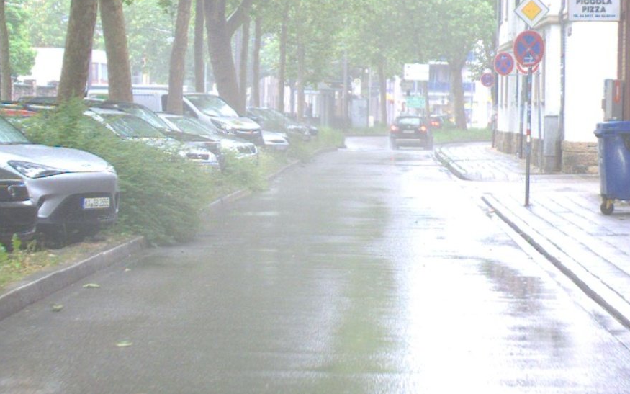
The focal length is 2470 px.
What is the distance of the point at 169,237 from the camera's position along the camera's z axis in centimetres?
2701

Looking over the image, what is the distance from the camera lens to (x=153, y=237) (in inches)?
1042

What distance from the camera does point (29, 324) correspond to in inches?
669

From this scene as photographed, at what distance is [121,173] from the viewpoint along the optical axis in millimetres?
25787

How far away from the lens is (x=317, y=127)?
77555mm

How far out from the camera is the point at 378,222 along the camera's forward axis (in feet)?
109

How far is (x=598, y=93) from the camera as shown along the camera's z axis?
5721 centimetres

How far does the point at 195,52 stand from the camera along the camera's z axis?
59640 mm

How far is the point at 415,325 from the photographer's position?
38.9 metres
